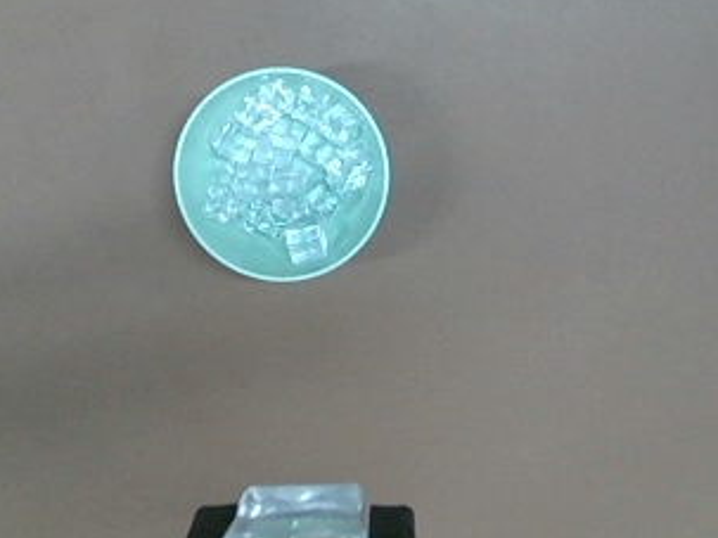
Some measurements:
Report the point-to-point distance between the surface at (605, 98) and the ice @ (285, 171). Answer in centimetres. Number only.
21.7
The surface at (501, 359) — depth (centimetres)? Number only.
64.3
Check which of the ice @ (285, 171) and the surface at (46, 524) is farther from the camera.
surface at (46, 524)
